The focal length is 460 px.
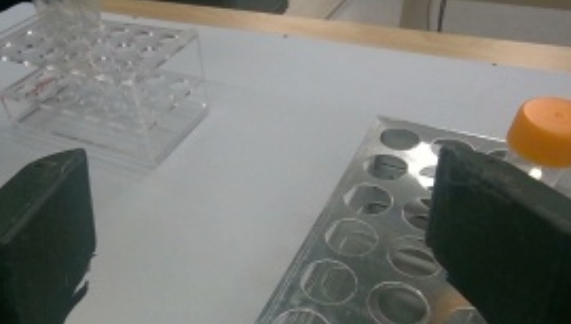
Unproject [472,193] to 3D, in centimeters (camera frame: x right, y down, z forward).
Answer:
(3.6, 0.6, 9.4)

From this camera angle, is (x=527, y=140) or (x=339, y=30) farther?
(x=339, y=30)

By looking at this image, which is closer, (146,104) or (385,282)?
(385,282)

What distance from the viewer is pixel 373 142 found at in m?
0.226

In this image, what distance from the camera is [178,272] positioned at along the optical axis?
0.833 feet

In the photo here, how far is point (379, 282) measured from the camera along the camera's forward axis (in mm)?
161

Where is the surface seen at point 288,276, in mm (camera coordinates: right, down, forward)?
(1, 41, 163)

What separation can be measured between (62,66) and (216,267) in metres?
0.183

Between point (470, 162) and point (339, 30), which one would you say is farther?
point (339, 30)

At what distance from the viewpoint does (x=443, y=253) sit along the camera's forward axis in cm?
10.3

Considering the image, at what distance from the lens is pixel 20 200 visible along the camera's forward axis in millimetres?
73

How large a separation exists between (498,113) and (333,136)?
5.14 inches

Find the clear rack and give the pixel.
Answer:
(117,85)

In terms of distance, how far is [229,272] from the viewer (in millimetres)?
255

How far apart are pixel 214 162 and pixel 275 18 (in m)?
0.321

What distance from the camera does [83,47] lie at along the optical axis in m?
0.331

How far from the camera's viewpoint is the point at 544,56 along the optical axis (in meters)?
0.495

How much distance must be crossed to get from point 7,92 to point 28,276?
349 mm
